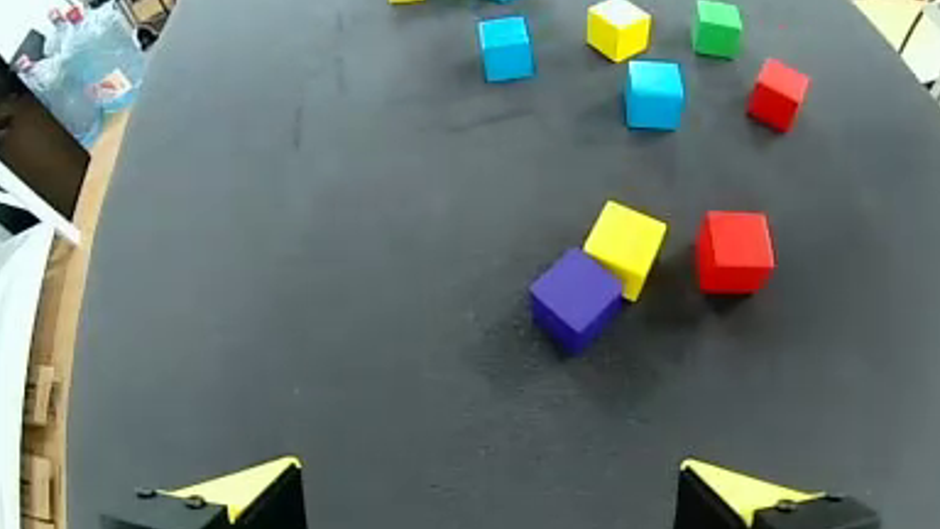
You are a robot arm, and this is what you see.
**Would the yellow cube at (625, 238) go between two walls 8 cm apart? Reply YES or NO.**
YES

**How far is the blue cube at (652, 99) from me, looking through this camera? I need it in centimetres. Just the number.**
27

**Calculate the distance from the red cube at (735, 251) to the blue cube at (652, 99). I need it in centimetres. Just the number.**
10

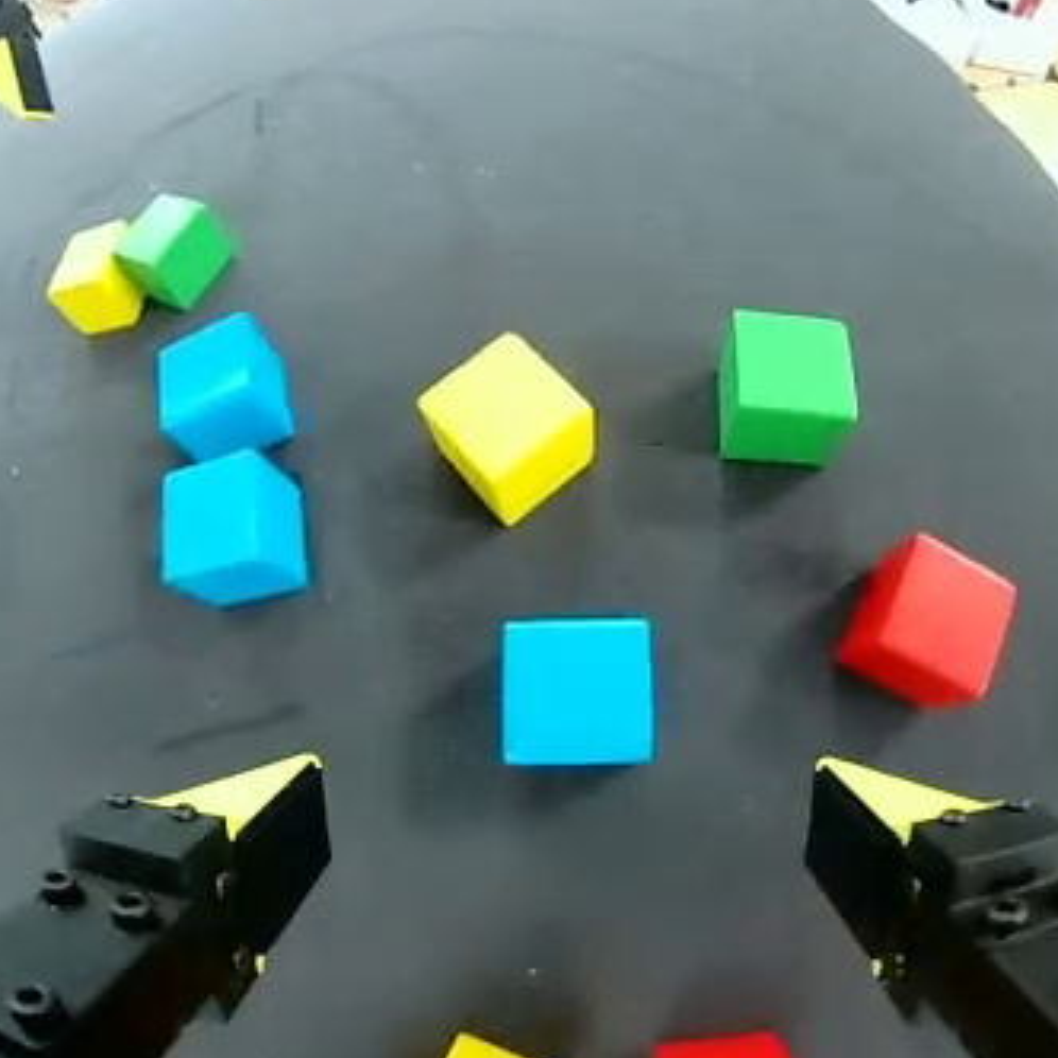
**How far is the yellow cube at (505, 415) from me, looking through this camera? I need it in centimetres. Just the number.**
15

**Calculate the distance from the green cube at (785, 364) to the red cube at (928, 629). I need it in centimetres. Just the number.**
7

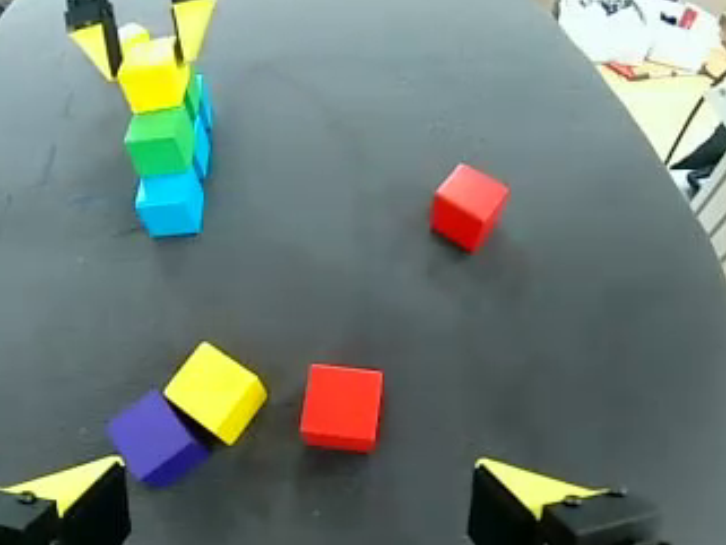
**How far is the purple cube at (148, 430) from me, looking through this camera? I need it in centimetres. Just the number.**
19

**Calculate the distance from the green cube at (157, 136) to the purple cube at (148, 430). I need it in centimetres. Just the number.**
15

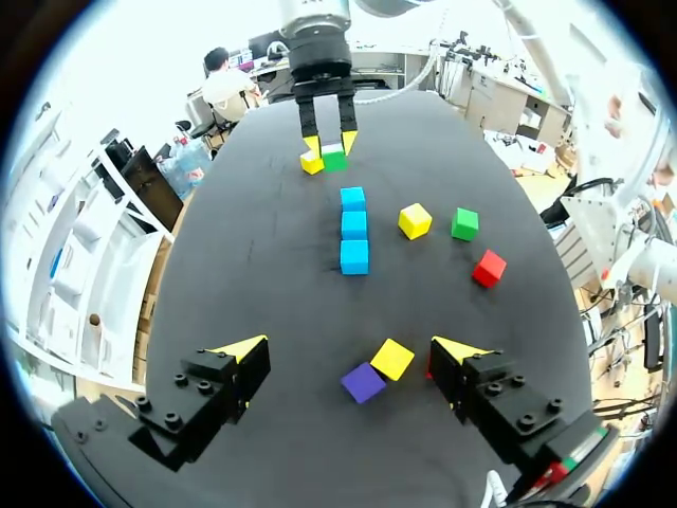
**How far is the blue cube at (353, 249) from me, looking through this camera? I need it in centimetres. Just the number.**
25

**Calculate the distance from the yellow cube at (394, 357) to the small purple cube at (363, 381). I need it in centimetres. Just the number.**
4

